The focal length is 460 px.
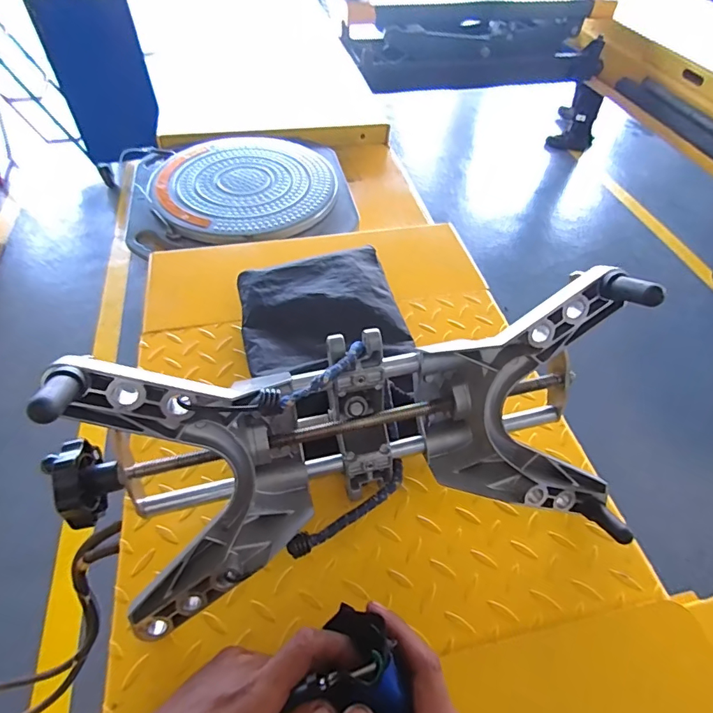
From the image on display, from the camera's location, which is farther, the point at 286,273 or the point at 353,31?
the point at 353,31

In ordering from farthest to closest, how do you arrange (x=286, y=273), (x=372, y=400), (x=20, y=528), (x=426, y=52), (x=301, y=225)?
(x=426, y=52)
(x=20, y=528)
(x=301, y=225)
(x=286, y=273)
(x=372, y=400)

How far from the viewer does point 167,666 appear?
0.377m

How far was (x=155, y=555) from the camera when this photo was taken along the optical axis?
0.432 metres

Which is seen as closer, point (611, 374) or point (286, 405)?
point (286, 405)

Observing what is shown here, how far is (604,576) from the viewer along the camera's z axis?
436mm

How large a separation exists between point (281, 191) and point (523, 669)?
78.3 cm

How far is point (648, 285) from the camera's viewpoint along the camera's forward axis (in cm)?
33.5

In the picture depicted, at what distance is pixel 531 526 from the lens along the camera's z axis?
0.461m

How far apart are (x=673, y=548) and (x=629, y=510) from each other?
0.209 metres

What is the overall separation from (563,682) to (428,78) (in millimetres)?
1951

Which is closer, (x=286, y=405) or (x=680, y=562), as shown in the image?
(x=286, y=405)

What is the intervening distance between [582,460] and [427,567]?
219mm

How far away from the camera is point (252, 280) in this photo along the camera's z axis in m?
0.606

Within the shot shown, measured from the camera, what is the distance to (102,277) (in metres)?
2.447

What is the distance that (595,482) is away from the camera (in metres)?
0.456

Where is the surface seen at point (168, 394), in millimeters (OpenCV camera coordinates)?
(-131, 26, 318)

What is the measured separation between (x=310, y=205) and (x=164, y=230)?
0.256m

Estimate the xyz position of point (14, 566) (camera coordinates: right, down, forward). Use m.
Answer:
(-1.112, 0.684, 1.487)

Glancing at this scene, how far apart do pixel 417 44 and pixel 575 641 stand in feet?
6.113

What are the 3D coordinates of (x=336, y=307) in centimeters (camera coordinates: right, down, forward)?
(-2.6, -6.3, 58.9)

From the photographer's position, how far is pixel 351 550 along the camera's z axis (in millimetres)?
441

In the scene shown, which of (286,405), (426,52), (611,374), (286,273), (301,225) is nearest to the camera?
(286,405)
